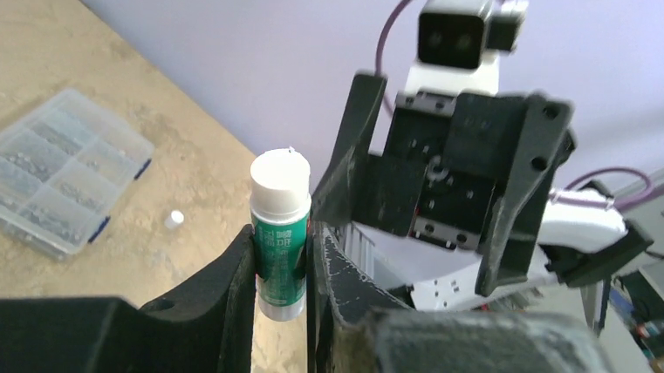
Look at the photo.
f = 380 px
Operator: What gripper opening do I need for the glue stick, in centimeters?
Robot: 1.6 cm
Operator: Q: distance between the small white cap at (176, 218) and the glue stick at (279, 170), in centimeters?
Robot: 45.2 cm
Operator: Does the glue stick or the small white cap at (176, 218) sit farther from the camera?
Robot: The small white cap
